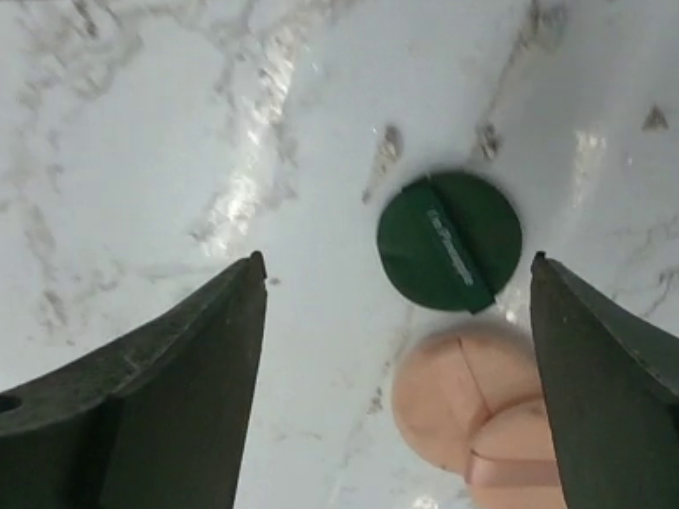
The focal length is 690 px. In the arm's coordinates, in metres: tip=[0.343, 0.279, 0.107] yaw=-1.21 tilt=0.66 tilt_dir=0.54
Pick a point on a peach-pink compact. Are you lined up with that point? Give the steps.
Peach-pink compact: at (480, 434)
Spot straight below the gripper: (434, 186)
Error right in the image ≈ 0.018 m
Error up in the image ≈ -0.086 m
Image right, in the arm's axes = (cos(yaw), sin(yaw)) = (cos(-1.21), sin(-1.21)) = (0.353, -0.936)
Image up, in the arm's axes = (-sin(yaw), cos(yaw)) = (0.936, 0.353)
Move = error right · image right + error up · image up = 0.018 · (0.353, -0.936) + (-0.086) · (0.936, 0.353) = (-0.074, -0.047) m
Goal = tip + move = (0.343, 0.279) + (-0.074, -0.047) = (0.269, 0.232) m
Length of the move = √((-0.074)² + (-0.047)²) = 0.088 m
Lined up (within 0.02 m)? 0.088 ≥ 0.02, so no
